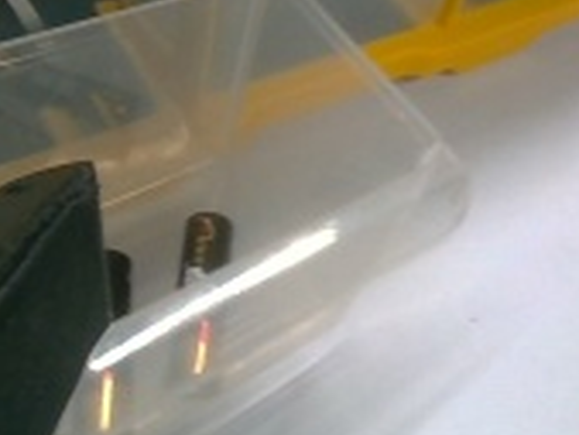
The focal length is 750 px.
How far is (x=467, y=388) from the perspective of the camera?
241mm

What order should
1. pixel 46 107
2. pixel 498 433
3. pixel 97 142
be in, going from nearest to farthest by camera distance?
pixel 46 107, pixel 97 142, pixel 498 433

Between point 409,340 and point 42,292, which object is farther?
point 409,340

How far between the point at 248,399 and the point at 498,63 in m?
0.204

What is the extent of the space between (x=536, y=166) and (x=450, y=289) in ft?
0.262

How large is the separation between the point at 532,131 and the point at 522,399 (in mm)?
126

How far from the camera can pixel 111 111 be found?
0.194 metres

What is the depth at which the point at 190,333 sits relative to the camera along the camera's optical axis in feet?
0.410

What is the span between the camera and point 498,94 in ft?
1.079

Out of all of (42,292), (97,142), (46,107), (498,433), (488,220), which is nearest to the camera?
(42,292)

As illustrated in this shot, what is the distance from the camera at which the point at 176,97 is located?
0.205 metres

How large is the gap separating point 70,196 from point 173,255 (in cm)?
16.0

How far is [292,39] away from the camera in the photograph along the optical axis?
0.608 feet

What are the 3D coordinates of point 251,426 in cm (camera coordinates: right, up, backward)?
(-1.0, -6.0, -22.1)

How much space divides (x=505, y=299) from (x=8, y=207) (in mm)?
212

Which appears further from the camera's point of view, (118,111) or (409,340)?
(409,340)

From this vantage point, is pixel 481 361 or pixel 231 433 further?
pixel 481 361

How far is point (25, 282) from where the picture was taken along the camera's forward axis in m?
0.076

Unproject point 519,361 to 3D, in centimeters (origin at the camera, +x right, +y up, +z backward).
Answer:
(7.8, -4.8, -25.1)

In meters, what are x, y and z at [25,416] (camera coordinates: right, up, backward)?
(-0.026, -0.020, -0.078)

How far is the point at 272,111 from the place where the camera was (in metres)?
0.211

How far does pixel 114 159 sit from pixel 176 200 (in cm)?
4.7

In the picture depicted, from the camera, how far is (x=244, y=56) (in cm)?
20.4
